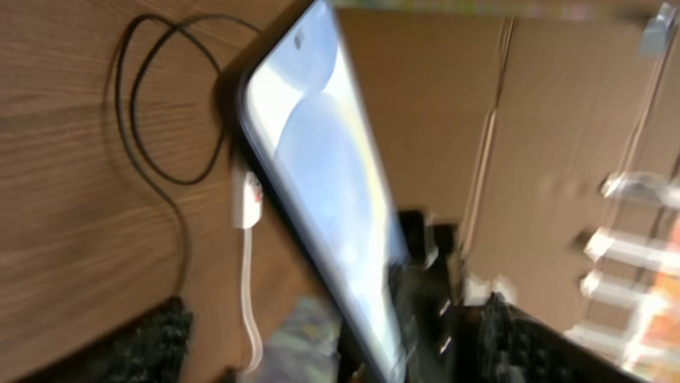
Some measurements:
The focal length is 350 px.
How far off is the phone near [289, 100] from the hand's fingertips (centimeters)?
Measured at the fingertips, my distance to the phone near [289, 100] is 5.8 cm.
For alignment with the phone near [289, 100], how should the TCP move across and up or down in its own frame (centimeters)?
In gripper coordinates, pointing the fingers straight at the phone near [289, 100] calls for a shift of 1.2 cm to the left and 5.5 cm up.
